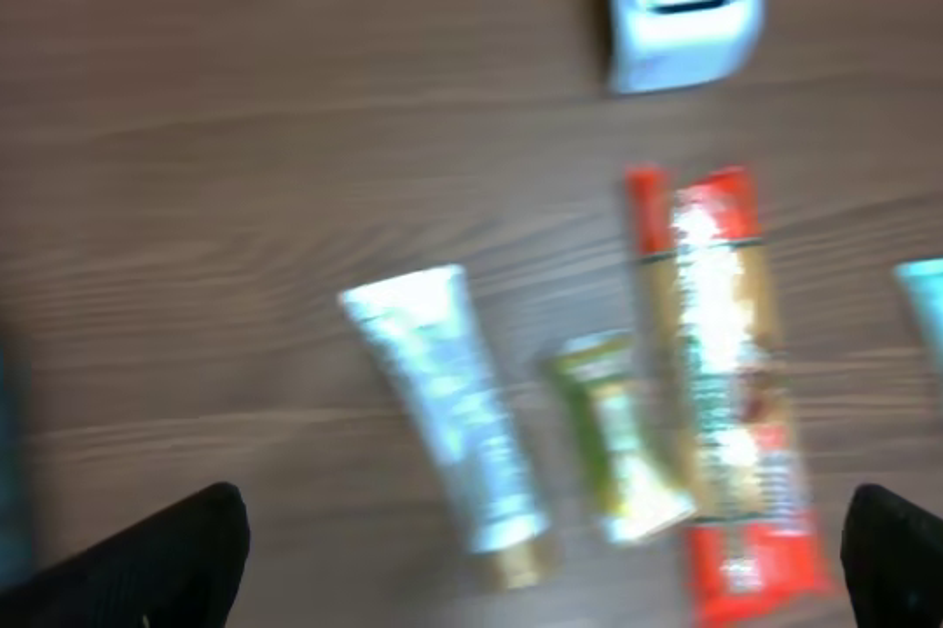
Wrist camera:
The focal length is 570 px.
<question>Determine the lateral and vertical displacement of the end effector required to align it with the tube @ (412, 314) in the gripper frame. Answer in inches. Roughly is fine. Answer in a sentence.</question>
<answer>The sideways and vertical offset from the gripper's axis to the tube @ (412, 314) is 3 inches left and 4 inches down.</answer>
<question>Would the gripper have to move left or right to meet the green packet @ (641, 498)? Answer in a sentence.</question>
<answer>The side of the gripper that the green packet @ (641, 498) is on is the right.</answer>
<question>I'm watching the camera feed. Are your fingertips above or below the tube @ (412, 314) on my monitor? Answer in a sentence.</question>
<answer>In the frame, the fingertips are below the tube @ (412, 314).</answer>
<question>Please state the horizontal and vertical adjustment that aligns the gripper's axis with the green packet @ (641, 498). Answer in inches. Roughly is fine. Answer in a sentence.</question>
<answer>The sideways and vertical offset from the gripper's axis to the green packet @ (641, 498) is 3 inches right and 7 inches down.</answer>
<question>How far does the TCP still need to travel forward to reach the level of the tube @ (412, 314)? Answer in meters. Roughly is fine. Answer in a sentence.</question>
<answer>The axial distance from the jaws to the tube @ (412, 314) is 0.26 meters.</answer>
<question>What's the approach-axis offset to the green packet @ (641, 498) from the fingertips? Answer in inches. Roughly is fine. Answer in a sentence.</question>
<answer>Depth-wise, along the approach, the green packet @ (641, 498) lies in front of the fingers by 8 inches.</answer>
